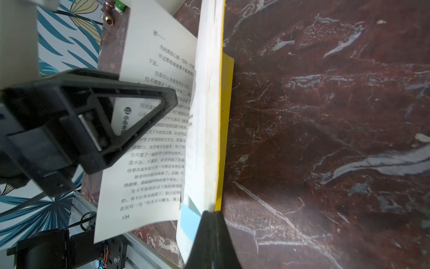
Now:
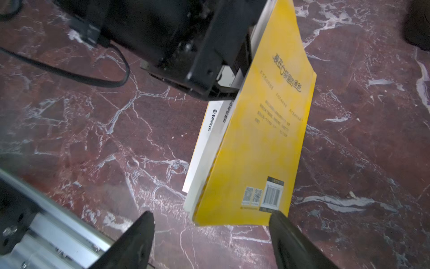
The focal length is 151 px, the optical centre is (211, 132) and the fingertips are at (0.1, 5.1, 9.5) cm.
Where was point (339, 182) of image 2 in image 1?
[385, 128]
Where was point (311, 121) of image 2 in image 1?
[304, 69]
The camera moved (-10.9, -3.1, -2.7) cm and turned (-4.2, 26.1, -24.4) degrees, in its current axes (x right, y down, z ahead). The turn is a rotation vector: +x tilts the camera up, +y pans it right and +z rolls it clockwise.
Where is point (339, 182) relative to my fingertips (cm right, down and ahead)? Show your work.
Match in image 1: (385, 128)
Lens distortion: small
Corrected for the turn = (385, 128) rotated by (4.2, -26.1, 24.4) degrees = (268, 159)
Shift in x = 268 - 339 = -71 px
Pixels from centre = 268 - 211 = 57 px
Depth = (focal length × move right - pixels from centre × move ahead) / shift = (151 × (-10.9) - 57 × (-2.7)) / (-71) = (-1645.9 - (-153.9)) / (-71) = -1492 / (-71) = 21.0 cm
Right of the camera ≈ 17.8 cm
Down from the camera ≈ 6.5 cm
From the fingertips = (right, down, depth) - fingertips = (17.8, 6.5, 21.0) - (0.1, 5.1, 9.5) = (17.7, 1.4, 11.5) cm
Between the fingers? no
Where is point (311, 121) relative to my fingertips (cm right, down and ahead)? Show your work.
Match in image 1: (304, 69)
Lens distortion: small
Corrected for the turn = (304, 69) rotated by (4.2, -26.1, 24.4) degrees = (245, 93)
Shift in x = 245 - 311 = -66 px
Pixels from centre = 245 - 211 = 34 px
Depth = (focal length × move right - pixels from centre × move ahead) / shift = (151 × (-10.9) - 34 × (-2.7)) / (-66) = (-1645.9 - (-91.8)) / (-66) = -1554.1 / (-66) = 23.5 cm
Right of the camera = (x - centre x) × depth / focal length = (311 - 211) × 23.5 / 151 = 15.6 cm
Down from the camera = (y - centre y) × depth / focal length = (121 - 132) × 23.5 / 151 = -1.7 cm
From the fingertips = (right, down, depth) - fingertips = (15.6, -1.7, 23.5) - (0.1, 5.1, 9.5) = (15.5, -6.8, 14.0) cm
Between the fingers? no
